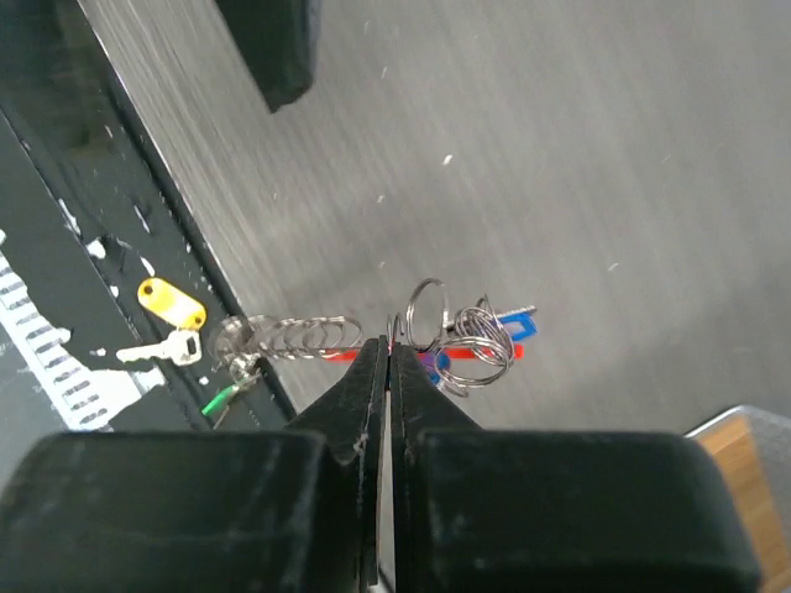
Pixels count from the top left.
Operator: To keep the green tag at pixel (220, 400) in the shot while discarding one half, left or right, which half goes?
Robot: right
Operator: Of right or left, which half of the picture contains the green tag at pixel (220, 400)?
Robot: left
